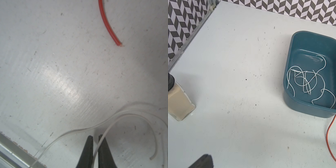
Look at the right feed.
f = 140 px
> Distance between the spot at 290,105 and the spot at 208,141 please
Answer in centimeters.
20.1 cm
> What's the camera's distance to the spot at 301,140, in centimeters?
30.7 cm
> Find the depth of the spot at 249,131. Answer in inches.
12.6 in
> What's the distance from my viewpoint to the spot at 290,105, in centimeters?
33.9 cm
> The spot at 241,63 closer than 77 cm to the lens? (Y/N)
Y
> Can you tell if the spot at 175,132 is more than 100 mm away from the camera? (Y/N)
Y
